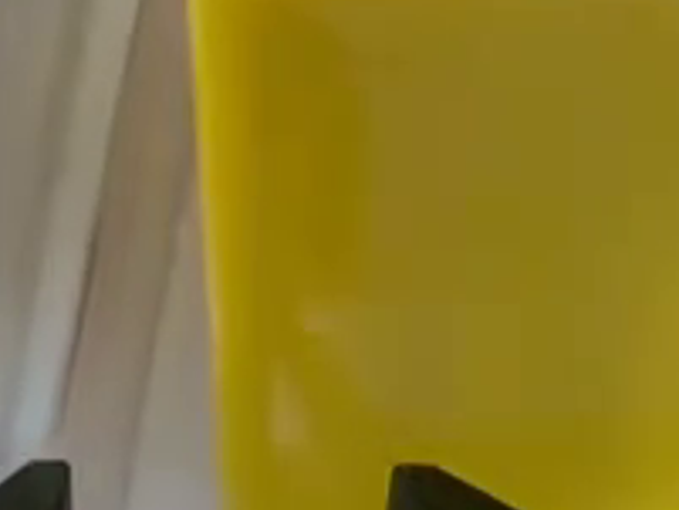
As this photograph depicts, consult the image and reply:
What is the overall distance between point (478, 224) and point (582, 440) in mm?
40

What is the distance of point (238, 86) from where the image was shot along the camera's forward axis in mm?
146

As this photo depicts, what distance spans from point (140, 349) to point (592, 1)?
0.081 meters

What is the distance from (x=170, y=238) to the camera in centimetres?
16.0

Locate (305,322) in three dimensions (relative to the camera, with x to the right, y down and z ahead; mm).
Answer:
(-5, 10, 158)

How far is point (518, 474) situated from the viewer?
17.4cm

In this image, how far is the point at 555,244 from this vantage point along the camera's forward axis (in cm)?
16.9

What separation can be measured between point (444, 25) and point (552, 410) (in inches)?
2.39

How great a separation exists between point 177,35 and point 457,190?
0.046 metres

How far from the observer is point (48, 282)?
0.155 meters

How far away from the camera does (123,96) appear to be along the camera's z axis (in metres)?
0.153

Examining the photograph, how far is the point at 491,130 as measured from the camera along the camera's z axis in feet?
0.533

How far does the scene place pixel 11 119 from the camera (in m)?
0.148

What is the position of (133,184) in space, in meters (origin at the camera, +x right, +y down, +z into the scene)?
(-0.030, -0.010, 0.156)

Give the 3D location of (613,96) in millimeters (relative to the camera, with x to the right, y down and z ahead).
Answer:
(38, -22, 167)

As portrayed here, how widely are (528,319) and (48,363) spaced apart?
72 mm

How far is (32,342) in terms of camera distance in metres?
0.156

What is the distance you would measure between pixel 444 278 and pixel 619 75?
0.124ft
